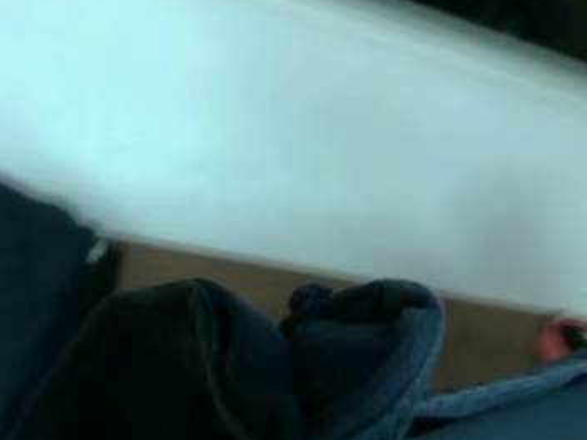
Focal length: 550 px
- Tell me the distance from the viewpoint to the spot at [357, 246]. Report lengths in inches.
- About 29.9 in from the camera.
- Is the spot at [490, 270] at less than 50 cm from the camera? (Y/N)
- N
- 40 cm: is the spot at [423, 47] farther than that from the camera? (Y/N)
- Y
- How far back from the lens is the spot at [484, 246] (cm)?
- I'd say 78.0 cm.
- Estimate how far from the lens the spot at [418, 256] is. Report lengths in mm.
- Its depth is about 784 mm.
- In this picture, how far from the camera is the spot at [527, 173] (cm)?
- Somewhere near 68.4 cm.
